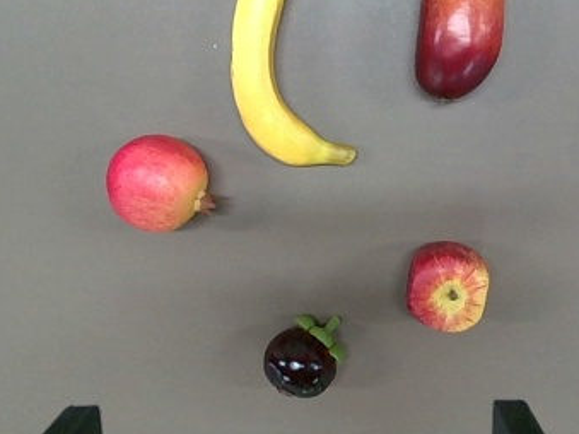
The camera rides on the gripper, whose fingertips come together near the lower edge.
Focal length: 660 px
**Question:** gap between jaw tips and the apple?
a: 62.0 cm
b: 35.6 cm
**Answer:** b

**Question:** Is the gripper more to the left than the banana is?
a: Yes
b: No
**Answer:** b

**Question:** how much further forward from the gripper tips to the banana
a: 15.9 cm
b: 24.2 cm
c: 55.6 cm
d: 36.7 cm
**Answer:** d

